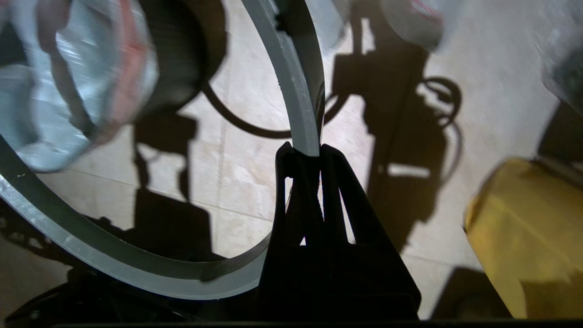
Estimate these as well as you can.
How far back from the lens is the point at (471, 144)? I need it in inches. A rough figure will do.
19 in

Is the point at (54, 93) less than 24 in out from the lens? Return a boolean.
true

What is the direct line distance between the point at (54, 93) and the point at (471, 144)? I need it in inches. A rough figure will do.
22 in

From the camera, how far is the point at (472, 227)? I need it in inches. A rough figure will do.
19 in

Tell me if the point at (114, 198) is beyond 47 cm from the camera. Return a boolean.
true

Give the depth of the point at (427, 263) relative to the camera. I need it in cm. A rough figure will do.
56 cm

